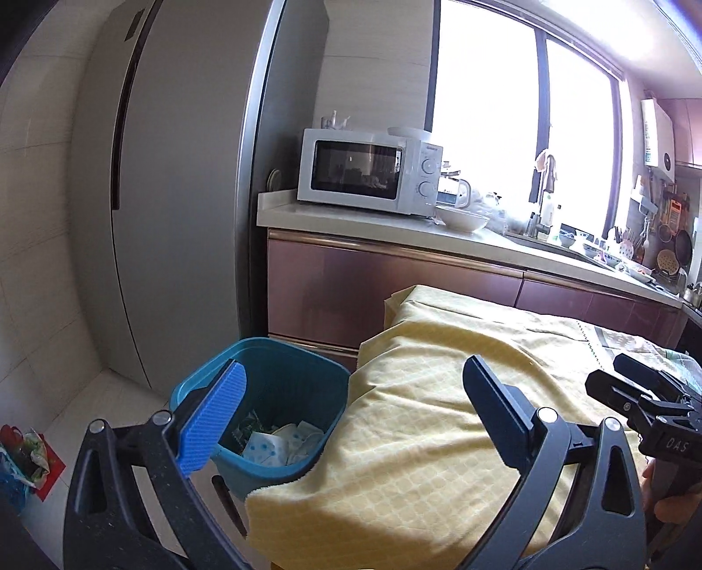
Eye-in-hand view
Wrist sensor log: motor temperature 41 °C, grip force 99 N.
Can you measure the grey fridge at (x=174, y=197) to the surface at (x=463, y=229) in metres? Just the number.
0.833
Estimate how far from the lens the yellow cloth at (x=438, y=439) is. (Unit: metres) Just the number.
0.190
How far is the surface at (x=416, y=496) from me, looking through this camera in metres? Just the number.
0.142
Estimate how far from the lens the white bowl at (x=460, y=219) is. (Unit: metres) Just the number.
0.769
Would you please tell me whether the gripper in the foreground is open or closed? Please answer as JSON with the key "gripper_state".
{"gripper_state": "open"}
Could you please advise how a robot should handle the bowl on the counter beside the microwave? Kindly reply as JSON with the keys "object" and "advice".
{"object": "bowl", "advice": "Grip the rim gently, keep it level in case there is something inside, and set it down softly because it may be breakable."}
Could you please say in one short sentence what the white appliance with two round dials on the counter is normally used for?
It is a microwave, normally used for heating food and drinks.
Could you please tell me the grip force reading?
The grip force is 99 N.
